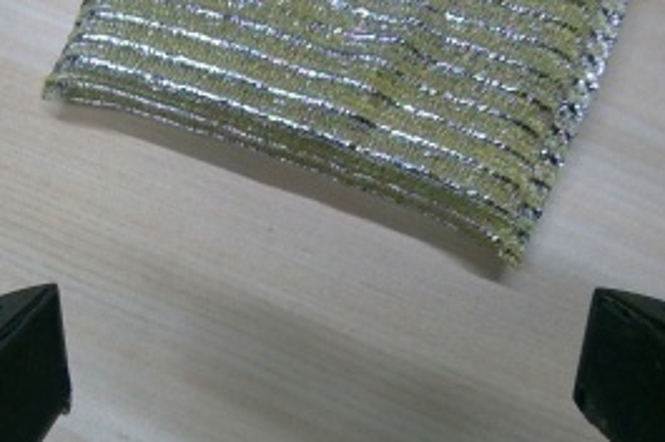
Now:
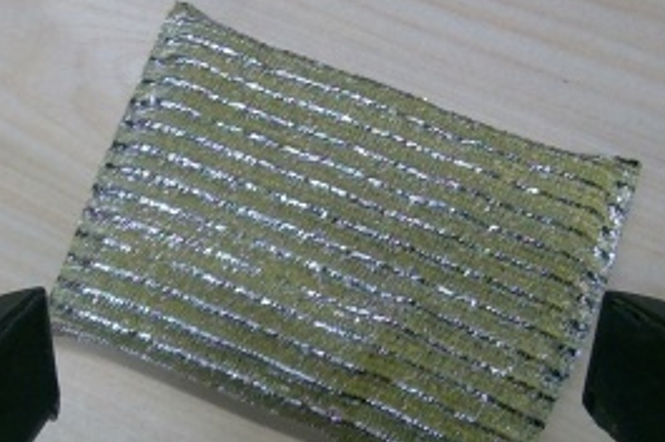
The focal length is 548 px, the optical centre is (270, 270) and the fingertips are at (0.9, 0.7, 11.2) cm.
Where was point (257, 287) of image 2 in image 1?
[262, 19]
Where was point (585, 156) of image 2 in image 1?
out of view
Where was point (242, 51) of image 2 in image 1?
out of view
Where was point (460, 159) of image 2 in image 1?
out of view
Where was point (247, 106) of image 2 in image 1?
out of view
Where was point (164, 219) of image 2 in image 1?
out of view
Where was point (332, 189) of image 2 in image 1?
out of view
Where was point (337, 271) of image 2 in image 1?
[343, 2]
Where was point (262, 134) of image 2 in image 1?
out of view
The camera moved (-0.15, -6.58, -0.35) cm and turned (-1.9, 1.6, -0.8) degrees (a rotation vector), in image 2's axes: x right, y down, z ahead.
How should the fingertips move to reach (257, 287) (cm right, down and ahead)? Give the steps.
Match in image 1: (262, 19)
Lens distortion: small
Corrected for the turn = (262, 19) rotated by (1.9, -1.6, 0.8) degrees = (250, -4)
Parallax in y = -4 − 287 = -291 px
Pixels from centre = -4 − 270 = -274 px
Depth = (focal length × move down − pixels from centre × move ahead) / parallax = (548 × (-6.58) − (-274) × (-0.35)) / (-291) = (-3605.84 − 95.9) / (-291) = -3701.74 / (-291) = 12.7 cm
Right of the camera = (x − centre x) × depth / focal length = (257 − 270) × 12.7 / 548 = -0.3 cm
Down from the camera = (y − centre y) × depth / focal length = (287 − 270) × 12.7 / 548 = 0.4 cm
From the fingertips = (right, down, depth) − fingertips = (-0.3, 0.4, 12.7) − (0.9, 0.7, 11.2) = (-1.2, -0.3, 1.5) cm
Between the fingers? maybe
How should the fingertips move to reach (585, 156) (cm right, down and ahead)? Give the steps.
Match in image 1: out of view, so can't triangulate
Estimated depth ≈ 13.3 cm
Right of the camera = (x − centre x) × depth / focal length = (585 − 270) × 13.3 / 548 = 7.6 cm
Down from the camera = (y − centre y) × depth / focal length = (156 − 270) × 13.3 / 548 = -2.8 cm
From the fingertips = (right, down, depth) − fingertips = (7.6, -2.8, 13.3) − (0.9, 0.7, 11.2) = (6.7, -3.5, 2.1) cm
Between the fingers? no
